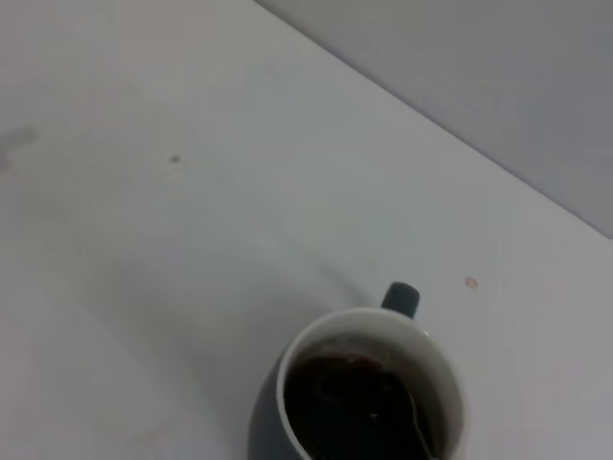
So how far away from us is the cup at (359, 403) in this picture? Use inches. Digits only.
11.4
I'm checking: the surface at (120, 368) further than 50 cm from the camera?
nope
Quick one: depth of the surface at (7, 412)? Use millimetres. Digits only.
290
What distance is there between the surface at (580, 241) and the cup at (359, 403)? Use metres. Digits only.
0.230
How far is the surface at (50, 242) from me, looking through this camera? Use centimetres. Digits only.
35.1
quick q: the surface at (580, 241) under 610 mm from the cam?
yep
